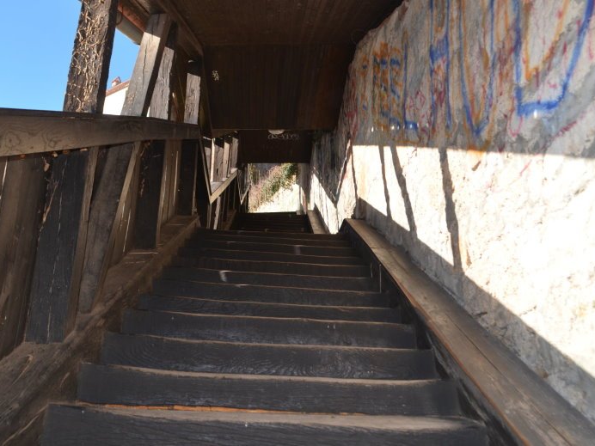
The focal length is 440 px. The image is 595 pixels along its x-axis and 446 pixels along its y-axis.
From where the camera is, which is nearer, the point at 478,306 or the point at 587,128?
the point at 587,128

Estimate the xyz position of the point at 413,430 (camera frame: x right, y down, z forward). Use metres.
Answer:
(0.40, 0.72, 1.55)

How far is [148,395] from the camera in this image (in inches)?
66.9

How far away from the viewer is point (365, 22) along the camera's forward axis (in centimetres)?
472

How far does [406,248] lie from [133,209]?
187cm

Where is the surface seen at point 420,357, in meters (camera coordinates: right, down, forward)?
(0.55, 0.61, 2.05)

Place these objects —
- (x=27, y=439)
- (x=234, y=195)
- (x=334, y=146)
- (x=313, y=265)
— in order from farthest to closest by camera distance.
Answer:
1. (x=234, y=195)
2. (x=334, y=146)
3. (x=313, y=265)
4. (x=27, y=439)

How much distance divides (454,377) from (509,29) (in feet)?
4.81

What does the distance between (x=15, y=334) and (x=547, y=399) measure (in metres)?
1.85

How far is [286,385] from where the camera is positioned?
1.79 m

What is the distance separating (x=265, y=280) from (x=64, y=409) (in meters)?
1.66

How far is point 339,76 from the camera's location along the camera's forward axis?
6.00 m

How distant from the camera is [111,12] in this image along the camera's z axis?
7.10 ft

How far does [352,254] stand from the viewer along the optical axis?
3.93m

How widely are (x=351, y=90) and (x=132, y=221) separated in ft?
12.2

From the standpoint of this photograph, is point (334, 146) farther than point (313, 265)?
Yes

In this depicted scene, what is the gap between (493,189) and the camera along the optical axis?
202 cm

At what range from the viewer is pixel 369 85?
4.66 m

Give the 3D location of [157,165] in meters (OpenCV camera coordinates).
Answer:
(-0.99, -0.41, 3.07)

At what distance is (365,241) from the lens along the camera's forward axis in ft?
11.6

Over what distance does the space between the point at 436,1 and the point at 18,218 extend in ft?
8.97

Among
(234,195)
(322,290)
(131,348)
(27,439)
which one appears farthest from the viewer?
(234,195)

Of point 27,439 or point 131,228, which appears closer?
point 27,439
